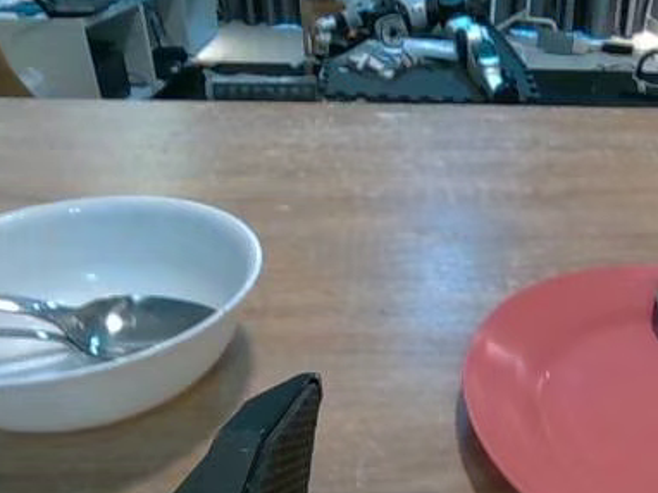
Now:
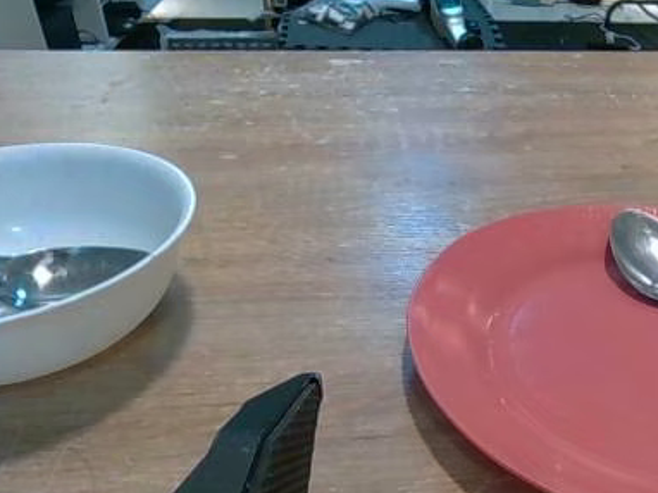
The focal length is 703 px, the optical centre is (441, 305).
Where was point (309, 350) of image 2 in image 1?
[364, 403]
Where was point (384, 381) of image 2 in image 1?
[439, 437]
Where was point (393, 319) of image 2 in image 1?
[446, 375]
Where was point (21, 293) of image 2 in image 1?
[95, 341]
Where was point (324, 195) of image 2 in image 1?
[375, 248]
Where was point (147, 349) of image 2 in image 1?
[210, 397]
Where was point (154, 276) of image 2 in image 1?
[222, 330]
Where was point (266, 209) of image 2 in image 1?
[319, 261]
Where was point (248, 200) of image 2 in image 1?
[303, 252]
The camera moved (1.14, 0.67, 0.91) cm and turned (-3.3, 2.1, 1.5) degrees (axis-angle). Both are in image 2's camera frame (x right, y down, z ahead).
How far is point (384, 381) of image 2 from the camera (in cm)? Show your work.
Match in image 1: (439, 437)
Lens distortion: small
Without the rotation = (439, 437) rotated by (3.3, -2.1, -1.5) degrees = (416, 396)
Disparity in x = 416 - 384 = 32 px
Pixels from centre = 416 - 441 = -25 px
Depth = (focal length * move right - pixels from centre * move ahead) / disparity = (703 * 1.14 - (-25) * 0.91) / 32 = (801.42 - (-22.75)) / 32 = 824.17 / 32 = 25.8 cm
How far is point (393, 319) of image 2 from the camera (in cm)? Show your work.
Match in image 1: (446, 375)
Lens distortion: small
Without the rotation = (446, 375) rotated by (3.3, -2.1, -1.5) degrees = (422, 334)
Disparity in x = 422 - 393 = 29 px
Pixels from centre = 422 - 441 = -19 px
Depth = (focal length * move right - pixels from centre * move ahead) / disparity = (703 * 1.14 - (-19) * 0.91) / 29 = (801.42 - (-17.29)) / 29 = 818.71 / 29 = 28.2 cm
